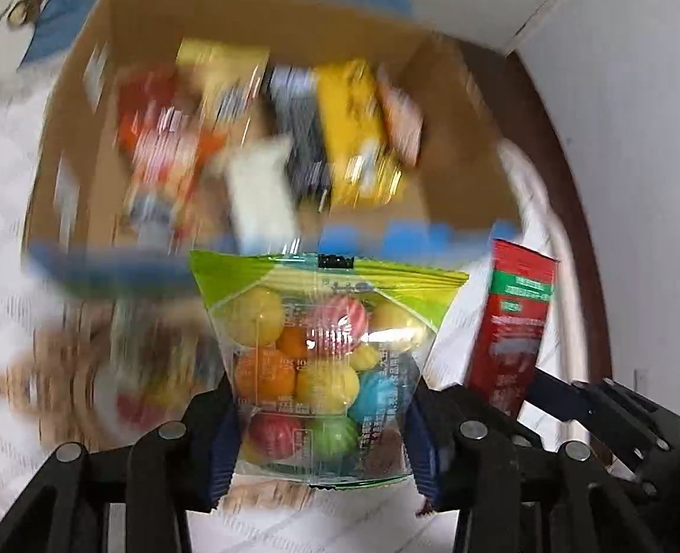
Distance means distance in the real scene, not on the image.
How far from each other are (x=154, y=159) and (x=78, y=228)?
79mm

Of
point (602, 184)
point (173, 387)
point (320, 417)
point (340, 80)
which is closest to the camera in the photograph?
point (320, 417)

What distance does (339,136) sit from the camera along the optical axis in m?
0.281

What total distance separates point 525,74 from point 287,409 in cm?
223.6

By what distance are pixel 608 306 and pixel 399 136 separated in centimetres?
165.9

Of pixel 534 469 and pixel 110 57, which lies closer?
pixel 534 469

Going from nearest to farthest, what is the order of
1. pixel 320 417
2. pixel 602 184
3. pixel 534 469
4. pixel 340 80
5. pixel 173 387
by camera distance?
pixel 534 469 < pixel 320 417 < pixel 173 387 < pixel 340 80 < pixel 602 184

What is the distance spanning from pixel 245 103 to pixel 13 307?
256 mm

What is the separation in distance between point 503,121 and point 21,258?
1.829 metres

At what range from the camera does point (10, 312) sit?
19.8 centimetres

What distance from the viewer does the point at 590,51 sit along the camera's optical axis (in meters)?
1.198

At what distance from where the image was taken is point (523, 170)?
0.461 metres

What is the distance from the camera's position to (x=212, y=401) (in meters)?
0.091

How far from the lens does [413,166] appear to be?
344mm

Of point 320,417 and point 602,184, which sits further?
point 602,184

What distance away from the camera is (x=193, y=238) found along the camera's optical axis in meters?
0.244

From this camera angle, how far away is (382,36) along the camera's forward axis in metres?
0.315

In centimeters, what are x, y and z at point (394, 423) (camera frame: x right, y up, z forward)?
(1.5, -4.0, 9.3)

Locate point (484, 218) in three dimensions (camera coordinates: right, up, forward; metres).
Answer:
(0.122, 0.048, 0.285)

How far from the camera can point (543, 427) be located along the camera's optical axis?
36.5 cm

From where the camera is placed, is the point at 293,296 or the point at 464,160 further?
the point at 464,160

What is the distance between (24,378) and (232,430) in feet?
0.805

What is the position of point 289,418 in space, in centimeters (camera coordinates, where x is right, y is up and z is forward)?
(-1.3, -3.7, 9.0)
